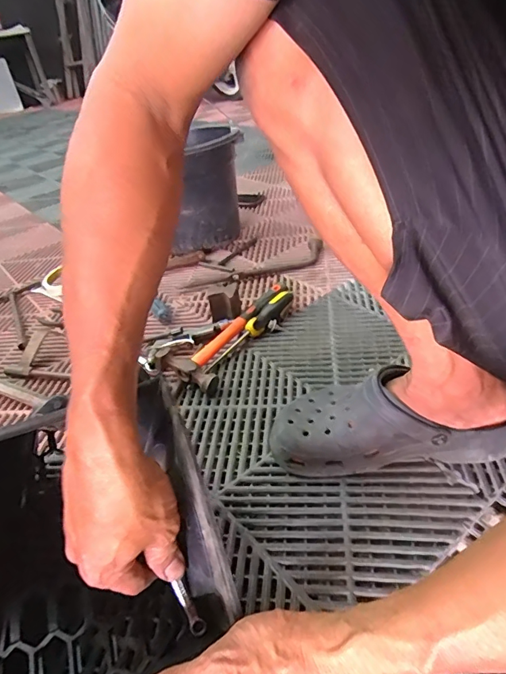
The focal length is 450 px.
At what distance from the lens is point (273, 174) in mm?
1544

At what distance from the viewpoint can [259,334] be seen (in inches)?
28.59

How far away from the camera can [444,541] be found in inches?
16.83

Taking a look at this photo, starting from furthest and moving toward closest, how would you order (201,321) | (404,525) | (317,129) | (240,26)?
(201,321) → (404,525) → (317,129) → (240,26)

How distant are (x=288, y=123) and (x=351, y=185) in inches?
2.25

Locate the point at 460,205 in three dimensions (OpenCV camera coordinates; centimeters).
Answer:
(12.9, -8.2, 28.1)

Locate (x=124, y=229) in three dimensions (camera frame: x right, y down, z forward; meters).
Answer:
(-0.080, -0.067, 0.279)

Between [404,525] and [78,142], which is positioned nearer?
[78,142]

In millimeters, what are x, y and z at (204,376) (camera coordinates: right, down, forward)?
(-67, 55, 623)

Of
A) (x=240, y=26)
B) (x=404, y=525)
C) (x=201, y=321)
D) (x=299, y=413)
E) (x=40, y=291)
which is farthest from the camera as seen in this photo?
(x=40, y=291)

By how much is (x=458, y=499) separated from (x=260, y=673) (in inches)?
11.06

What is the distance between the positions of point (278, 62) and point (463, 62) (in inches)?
4.03

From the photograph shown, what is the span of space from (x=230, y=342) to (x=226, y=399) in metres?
0.121

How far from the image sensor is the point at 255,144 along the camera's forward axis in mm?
1510

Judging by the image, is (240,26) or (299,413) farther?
(299,413)

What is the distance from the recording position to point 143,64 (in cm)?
26.3

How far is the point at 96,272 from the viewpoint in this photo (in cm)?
28.2

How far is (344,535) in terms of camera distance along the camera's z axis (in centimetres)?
43.9

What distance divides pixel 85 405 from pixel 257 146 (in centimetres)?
142.4

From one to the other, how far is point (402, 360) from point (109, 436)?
1.548 ft

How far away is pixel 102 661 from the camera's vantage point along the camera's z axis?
14.99 inches

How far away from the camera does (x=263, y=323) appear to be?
730 millimetres

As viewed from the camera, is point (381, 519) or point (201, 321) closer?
point (381, 519)
